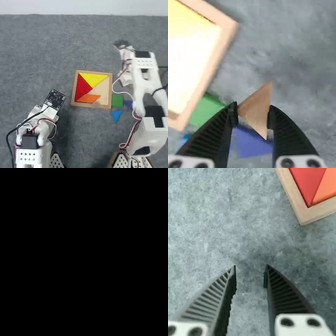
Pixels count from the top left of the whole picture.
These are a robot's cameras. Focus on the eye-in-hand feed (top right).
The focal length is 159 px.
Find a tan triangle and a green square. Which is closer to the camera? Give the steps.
Tan triangle: pixel (257, 105), depth ≈ 11.7 cm
Green square: pixel (206, 109), depth ≈ 15.3 cm
Depths: 11.7 < 15.3
Answer: tan triangle
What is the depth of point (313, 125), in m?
0.17
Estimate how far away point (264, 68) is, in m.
0.15
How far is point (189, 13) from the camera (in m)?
0.12
